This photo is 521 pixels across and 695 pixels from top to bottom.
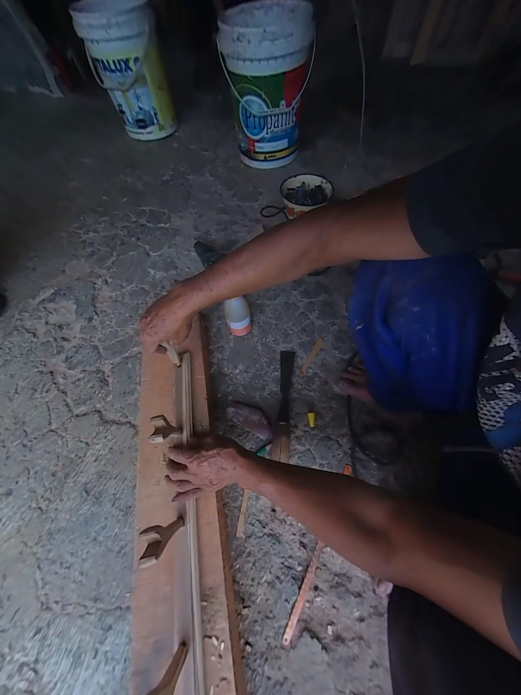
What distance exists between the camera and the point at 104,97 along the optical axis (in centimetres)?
125.2

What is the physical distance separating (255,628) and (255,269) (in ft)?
1.988

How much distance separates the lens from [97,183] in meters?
0.945

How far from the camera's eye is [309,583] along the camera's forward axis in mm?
426

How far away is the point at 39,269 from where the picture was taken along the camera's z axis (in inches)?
30.33

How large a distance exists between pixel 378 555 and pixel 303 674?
363mm

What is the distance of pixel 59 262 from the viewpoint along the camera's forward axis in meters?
0.785

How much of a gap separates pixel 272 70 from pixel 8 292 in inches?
43.14

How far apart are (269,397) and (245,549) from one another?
30.3cm

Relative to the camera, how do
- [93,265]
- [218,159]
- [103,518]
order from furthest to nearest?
[218,159] → [93,265] → [103,518]

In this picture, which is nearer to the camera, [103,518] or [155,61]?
[103,518]

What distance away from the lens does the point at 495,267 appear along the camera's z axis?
0.707ft

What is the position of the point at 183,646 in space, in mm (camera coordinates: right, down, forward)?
(-111, 430, 326)

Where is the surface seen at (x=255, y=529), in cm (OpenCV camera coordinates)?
(-1.0, 36.8, 45.8)

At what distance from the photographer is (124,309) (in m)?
0.695

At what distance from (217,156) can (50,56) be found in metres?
1.078

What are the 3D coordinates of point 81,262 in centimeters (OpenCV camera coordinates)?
(-62.3, -29.8, 78.8)

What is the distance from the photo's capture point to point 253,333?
0.649 meters

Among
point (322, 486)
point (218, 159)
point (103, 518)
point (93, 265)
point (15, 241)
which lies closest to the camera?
point (322, 486)

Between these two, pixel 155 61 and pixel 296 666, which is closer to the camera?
pixel 296 666

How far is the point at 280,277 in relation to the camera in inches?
13.09

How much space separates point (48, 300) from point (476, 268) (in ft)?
3.331

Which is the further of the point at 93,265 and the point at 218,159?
the point at 218,159
